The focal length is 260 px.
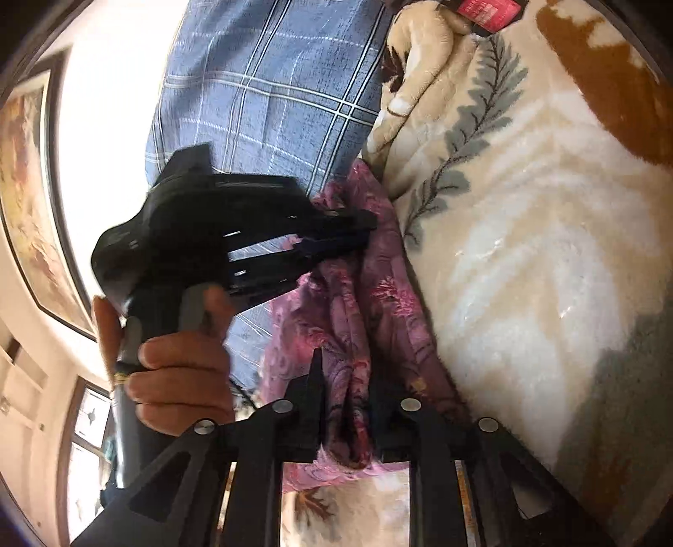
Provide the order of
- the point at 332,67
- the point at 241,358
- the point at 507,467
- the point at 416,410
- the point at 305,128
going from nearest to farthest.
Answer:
the point at 507,467
the point at 416,410
the point at 332,67
the point at 305,128
the point at 241,358

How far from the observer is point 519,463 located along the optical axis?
44 mm

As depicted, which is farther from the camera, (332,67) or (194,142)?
(194,142)

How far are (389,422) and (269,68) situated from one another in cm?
36.1

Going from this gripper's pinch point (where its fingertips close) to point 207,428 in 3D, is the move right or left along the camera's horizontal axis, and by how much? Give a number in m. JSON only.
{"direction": "left", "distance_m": 0.041}

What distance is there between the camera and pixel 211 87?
26.1 centimetres

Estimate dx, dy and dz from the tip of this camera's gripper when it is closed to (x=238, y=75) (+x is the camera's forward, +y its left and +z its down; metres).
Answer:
(0.112, 0.137, -0.318)

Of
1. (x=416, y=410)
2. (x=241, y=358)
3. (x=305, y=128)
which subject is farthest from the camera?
(x=241, y=358)

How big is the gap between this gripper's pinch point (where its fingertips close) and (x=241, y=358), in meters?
0.54

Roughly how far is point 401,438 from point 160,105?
545 mm

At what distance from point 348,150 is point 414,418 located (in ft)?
0.90

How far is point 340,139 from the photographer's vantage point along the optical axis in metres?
0.26

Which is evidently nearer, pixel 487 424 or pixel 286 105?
pixel 487 424

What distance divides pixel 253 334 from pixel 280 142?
1.274 ft

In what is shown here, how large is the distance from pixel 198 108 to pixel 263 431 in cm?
43.6

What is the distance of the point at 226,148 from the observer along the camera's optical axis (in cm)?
31.9

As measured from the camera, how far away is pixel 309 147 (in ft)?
0.91

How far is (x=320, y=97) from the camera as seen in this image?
0.23m

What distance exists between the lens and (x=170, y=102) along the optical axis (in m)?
0.28

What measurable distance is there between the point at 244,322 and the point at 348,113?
17.29 inches

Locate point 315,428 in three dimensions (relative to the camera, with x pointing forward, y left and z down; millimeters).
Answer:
(70, 7, 44)

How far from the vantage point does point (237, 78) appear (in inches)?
9.60

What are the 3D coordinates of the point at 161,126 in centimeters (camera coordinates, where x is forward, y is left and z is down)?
(31.5, 32.0, -28.5)

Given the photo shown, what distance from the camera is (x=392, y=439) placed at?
6.6 centimetres

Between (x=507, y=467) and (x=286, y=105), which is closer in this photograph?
(x=507, y=467)

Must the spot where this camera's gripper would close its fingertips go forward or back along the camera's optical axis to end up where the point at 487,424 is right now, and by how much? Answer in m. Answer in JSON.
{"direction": "back", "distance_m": 0.068}

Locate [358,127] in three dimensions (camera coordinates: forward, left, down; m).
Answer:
(0.242, -0.021, -0.171)
